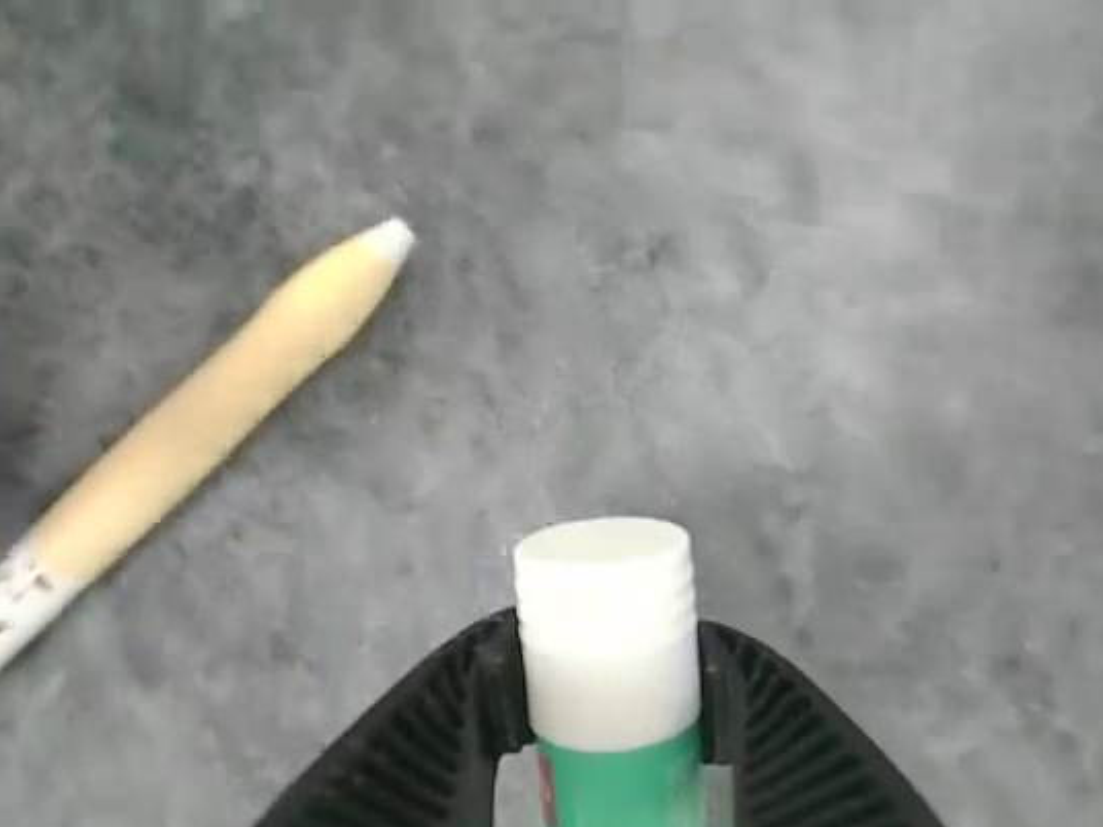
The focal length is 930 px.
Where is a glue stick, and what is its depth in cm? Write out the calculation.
Position in the image: (606, 587)
Opposite edges: (540, 760), (700, 747)
Size in pixels = sqrt((700 - 540)^2 + (760 - 747)^2) = 161 px
True size: about 2.0 cm
Distance from the camera = focal length * true size / size in pixels = 930 * 2.0 / 161 = 11.6 cm
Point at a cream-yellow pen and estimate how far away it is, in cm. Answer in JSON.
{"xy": [322, 305], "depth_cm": 13.2}
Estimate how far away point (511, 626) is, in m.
0.121
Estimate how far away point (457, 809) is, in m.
0.094
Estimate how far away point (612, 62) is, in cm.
14.1
